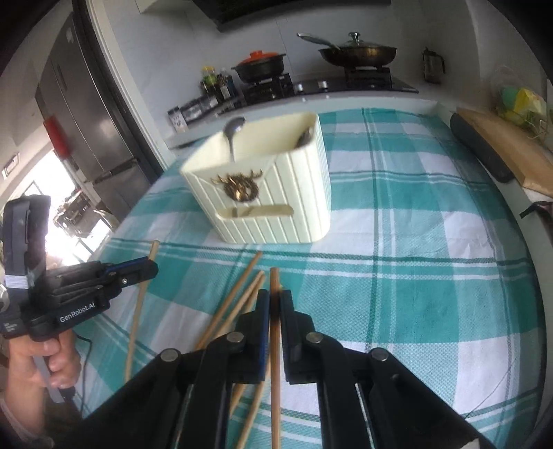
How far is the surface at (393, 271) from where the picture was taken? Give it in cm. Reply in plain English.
Roughly 20.0 cm from the viewpoint.
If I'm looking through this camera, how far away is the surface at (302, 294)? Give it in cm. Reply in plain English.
I'd say 21.9 cm.
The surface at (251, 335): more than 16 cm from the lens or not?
No
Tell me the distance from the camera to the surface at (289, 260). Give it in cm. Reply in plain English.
The camera is 25.1 cm from the surface at (289, 260).
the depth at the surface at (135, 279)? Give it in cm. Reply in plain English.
Depth: 15.8 cm.
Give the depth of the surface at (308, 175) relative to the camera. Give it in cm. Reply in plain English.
Roughly 19.1 cm.
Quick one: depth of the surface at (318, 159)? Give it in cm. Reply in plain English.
Roughly 19.1 cm from the viewpoint.
